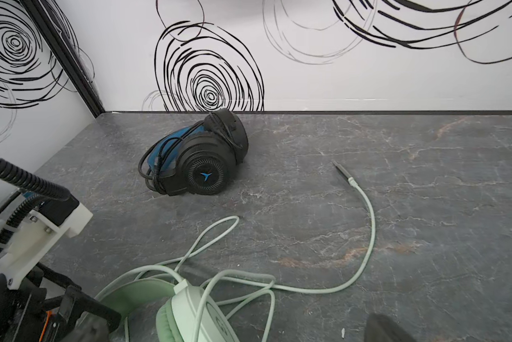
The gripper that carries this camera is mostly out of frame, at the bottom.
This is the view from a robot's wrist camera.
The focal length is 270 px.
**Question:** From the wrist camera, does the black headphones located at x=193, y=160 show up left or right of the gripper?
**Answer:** left

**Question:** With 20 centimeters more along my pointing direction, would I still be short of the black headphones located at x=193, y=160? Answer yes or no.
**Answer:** yes

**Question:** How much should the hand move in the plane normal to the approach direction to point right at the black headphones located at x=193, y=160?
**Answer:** 6.1 centimeters left, 9.0 centimeters down

